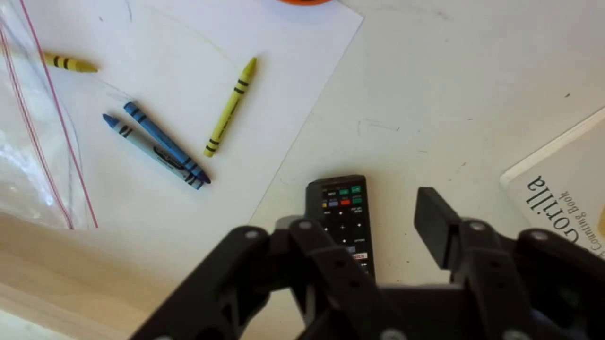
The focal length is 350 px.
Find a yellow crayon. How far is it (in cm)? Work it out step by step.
Pixel: (229, 108)
Endpoints: (208, 156), (256, 57)
Apparent size = √((256 - 208)² + (156 - 57)²) = 110 px
Actual size ≈ 8.5 cm
Distance = focal length × actual size / apparent size = 350 × 8.5 / 110 = 27.0 cm
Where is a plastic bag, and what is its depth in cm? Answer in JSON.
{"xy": [33, 131], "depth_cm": 27.3}
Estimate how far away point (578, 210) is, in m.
0.29
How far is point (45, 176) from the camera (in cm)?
28.9
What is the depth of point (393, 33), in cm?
24.3
